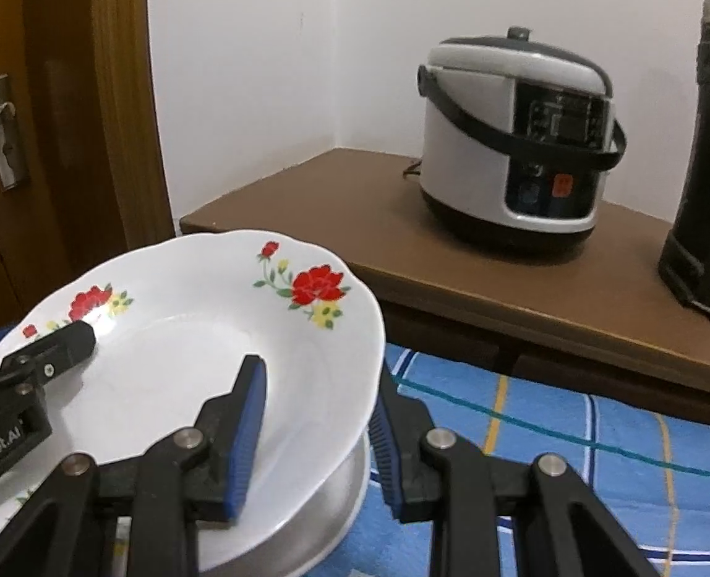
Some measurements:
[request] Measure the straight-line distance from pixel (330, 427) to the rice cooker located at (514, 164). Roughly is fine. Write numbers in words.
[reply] Two hundred seventy-eight millimetres
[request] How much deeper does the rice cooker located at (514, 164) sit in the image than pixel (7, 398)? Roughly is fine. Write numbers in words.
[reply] Two hundred fifteen millimetres
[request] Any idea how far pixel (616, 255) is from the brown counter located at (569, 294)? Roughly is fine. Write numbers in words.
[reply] One hundred forty-six millimetres
